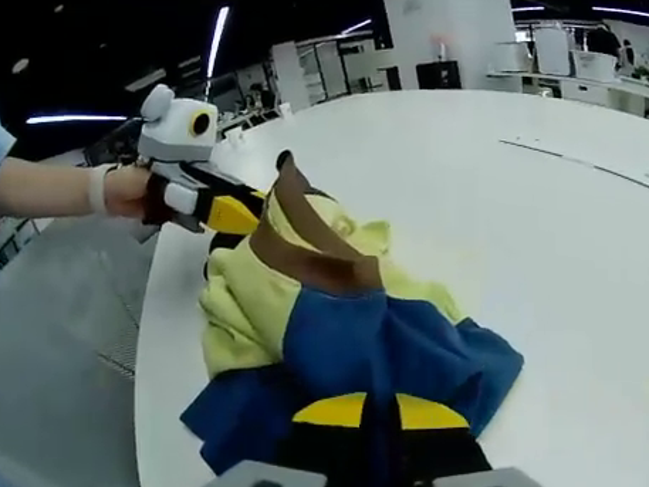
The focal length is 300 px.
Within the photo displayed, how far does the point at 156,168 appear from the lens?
25.9cm

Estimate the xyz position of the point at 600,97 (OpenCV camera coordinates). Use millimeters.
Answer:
(1816, -1070, 1212)

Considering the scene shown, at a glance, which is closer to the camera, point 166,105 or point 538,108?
point 166,105

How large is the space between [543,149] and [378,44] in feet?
11.750

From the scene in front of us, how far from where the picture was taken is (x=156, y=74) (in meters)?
4.850

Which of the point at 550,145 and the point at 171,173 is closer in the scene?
the point at 171,173

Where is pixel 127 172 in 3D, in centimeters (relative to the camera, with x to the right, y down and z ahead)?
(-21.2, -7.5, 26.1)

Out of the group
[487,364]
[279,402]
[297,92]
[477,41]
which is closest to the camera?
[487,364]

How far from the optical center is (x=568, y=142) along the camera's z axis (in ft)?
1.155

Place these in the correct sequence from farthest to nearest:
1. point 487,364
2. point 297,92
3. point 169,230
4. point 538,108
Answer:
point 297,92 > point 538,108 > point 169,230 > point 487,364

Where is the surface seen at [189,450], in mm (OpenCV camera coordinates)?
(-91, 125, 141)

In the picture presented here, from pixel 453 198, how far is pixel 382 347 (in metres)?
0.225

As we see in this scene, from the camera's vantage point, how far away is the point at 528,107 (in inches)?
23.65

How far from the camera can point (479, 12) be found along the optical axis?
6.455ft

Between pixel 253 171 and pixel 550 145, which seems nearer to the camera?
pixel 550 145

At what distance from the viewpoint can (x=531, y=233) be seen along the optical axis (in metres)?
0.209

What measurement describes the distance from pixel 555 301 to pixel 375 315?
0.405ft

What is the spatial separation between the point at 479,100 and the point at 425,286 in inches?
34.35

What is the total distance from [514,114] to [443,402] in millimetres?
706

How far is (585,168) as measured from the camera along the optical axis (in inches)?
10.66

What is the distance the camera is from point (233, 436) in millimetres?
130

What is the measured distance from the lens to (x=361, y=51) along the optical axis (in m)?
5.449

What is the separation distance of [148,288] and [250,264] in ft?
0.863
